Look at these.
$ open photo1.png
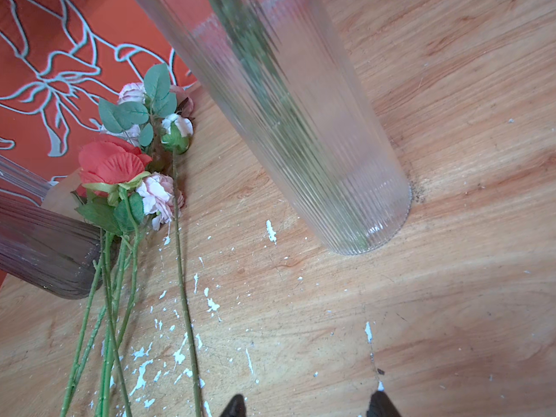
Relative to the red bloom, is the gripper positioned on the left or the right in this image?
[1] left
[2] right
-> [2] right
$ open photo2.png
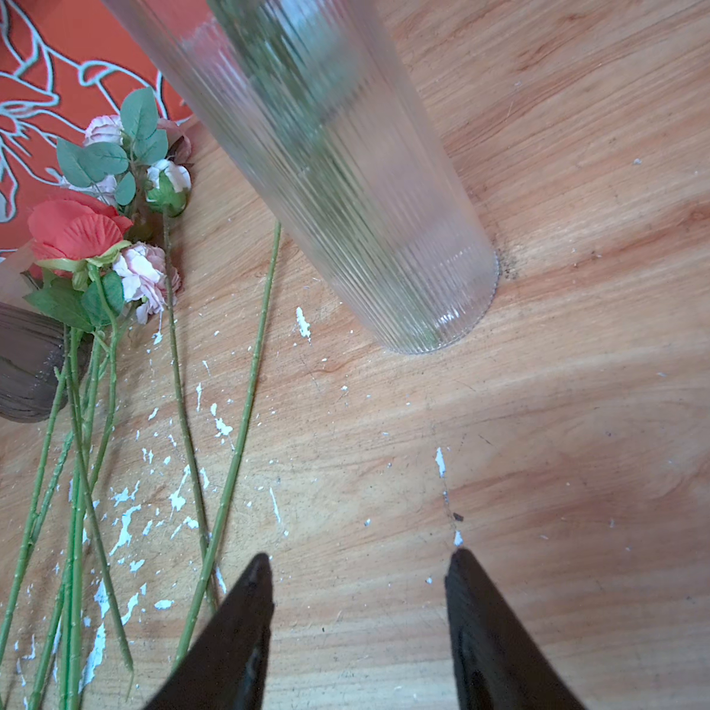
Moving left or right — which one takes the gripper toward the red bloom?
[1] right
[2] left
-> [2] left
